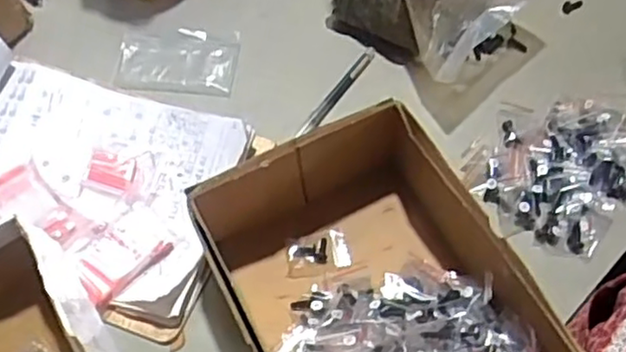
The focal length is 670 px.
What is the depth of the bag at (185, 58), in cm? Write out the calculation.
Endpoints: (119, 57), (237, 65)
Actual size ≈ 12.9 cm
Size in the image = sqrt((237 - 119)^2 + (65 - 57)^2) = 118 px
Depth = focal length * actual size / size in the image = 670 * 12.9 / 118 = 73.2 cm
